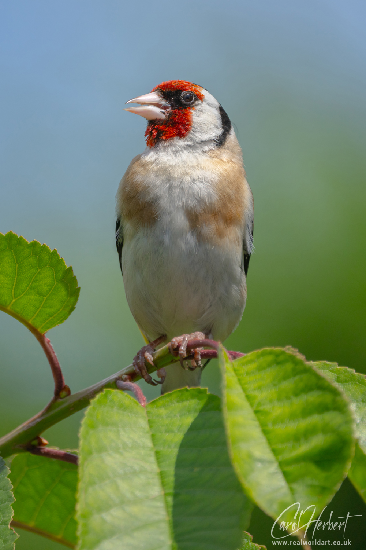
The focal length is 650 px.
| how much farther the spot at pixel column 154, row 198 is than the spot at pixel column 69, row 472 | 6.0 cm |
| farther of the spot at pixel column 298, row 411 and the bird @ column 183, row 227 | the bird @ column 183, row 227 |
| the spot at pixel column 215, row 256 depth estimate | 20.4 cm |
| measured distance the bird @ column 183, row 227 to the spot at pixel column 298, row 411 | 10.0 cm |
| distance from the spot at pixel column 69, row 472 to the spot at pixel column 215, row 256 | 8.6 cm |
